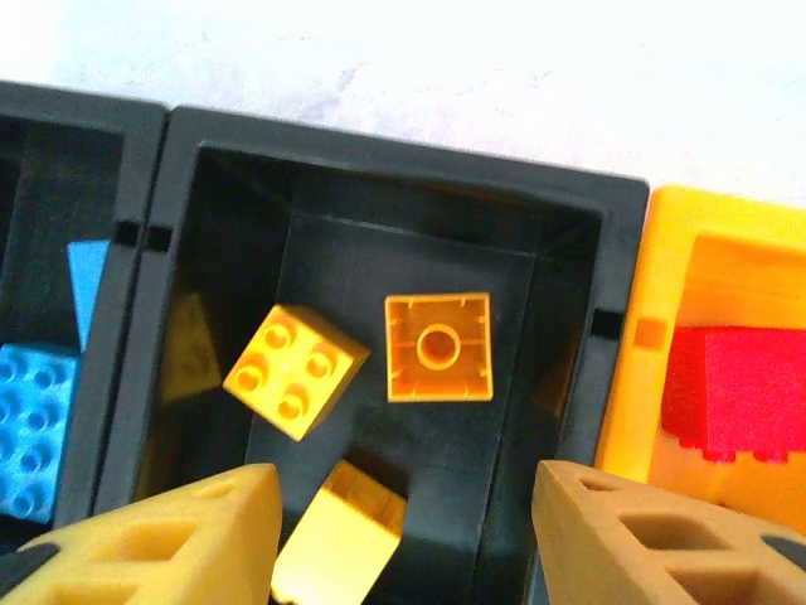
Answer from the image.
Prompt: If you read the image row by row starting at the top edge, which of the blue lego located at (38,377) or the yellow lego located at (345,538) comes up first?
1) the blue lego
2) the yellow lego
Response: 1) the blue lego

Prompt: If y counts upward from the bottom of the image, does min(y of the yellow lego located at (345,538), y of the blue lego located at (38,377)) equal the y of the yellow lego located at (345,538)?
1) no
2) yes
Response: 2) yes

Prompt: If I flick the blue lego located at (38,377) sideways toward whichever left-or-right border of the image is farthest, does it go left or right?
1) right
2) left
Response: 1) right

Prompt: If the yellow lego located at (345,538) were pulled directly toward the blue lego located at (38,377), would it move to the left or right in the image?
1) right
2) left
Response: 2) left

